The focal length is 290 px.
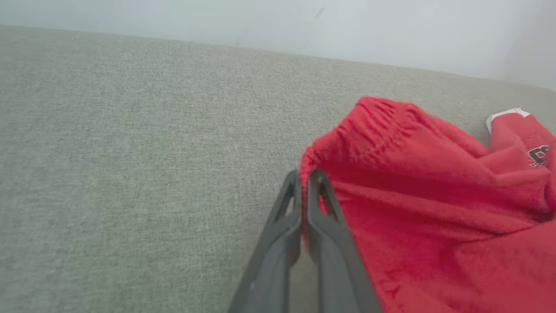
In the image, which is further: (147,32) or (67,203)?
(147,32)

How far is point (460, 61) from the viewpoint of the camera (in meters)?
0.539

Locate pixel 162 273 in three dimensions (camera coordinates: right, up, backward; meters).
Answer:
(-0.050, -0.051, -0.124)

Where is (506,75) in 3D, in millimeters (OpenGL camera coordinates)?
(497, 179, -580)

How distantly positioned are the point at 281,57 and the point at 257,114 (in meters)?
0.109

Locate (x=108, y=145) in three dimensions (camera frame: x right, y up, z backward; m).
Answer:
(-0.094, 0.006, -0.165)

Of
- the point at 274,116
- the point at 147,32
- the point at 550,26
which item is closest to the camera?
the point at 274,116

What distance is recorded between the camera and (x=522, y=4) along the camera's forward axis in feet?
1.558

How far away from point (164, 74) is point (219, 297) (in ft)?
0.566

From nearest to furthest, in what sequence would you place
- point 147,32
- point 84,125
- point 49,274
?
point 49,274, point 84,125, point 147,32

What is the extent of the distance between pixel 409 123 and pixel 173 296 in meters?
0.125

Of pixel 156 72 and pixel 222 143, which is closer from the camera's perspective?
pixel 222 143

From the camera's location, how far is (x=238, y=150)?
0.181 metres

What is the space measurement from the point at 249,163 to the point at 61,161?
0.318 ft

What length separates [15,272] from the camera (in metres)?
0.114

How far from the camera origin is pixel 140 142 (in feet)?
0.561

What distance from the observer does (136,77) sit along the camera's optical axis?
0.216 meters

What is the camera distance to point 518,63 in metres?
0.565

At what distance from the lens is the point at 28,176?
143 mm

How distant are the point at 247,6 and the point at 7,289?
406mm

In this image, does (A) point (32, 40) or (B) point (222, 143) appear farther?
(A) point (32, 40)

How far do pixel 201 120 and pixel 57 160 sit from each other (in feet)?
0.262

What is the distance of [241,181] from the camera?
0.165m
